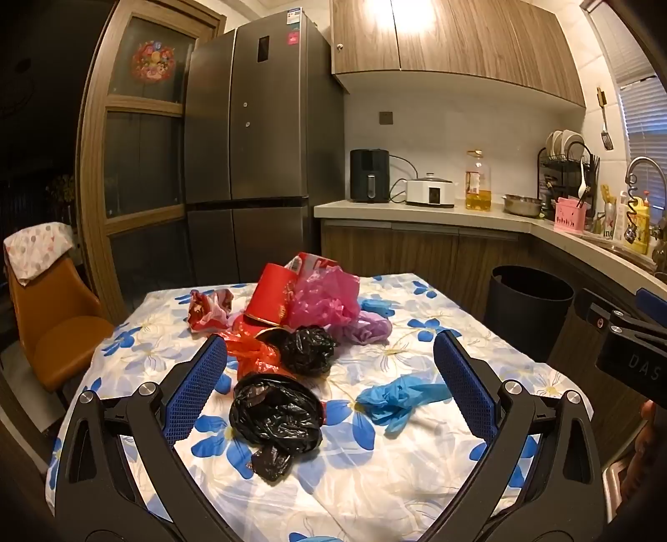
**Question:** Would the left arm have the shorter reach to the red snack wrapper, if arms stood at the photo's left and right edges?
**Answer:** yes

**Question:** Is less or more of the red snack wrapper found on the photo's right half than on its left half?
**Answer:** less

